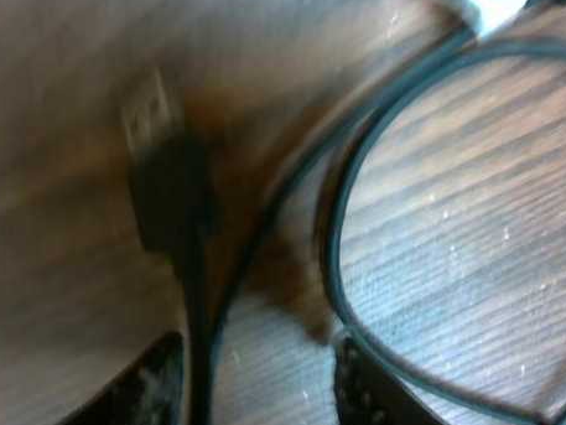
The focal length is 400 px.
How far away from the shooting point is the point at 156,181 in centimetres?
8.2

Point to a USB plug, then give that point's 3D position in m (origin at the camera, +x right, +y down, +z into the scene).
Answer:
[159, 149], at (-0.025, -0.013, 0.079)

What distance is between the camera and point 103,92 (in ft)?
0.25

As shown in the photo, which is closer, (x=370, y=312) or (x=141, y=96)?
(x=141, y=96)

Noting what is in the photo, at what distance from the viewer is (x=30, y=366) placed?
0.10 metres

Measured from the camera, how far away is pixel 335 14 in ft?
0.25

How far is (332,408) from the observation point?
111 millimetres

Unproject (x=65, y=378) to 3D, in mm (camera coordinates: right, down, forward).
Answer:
(-55, 42, 99)

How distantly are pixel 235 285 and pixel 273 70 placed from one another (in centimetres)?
4.9

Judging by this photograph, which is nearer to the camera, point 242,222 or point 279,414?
point 242,222

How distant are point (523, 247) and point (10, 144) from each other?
4.59 inches

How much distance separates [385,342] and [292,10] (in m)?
0.08

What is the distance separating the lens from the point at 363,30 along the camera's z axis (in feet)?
0.26

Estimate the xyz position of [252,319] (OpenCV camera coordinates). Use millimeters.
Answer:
(-8, 26, 98)

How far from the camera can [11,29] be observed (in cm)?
7.1

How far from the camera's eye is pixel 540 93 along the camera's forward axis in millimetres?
86

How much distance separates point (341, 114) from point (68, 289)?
0.237ft
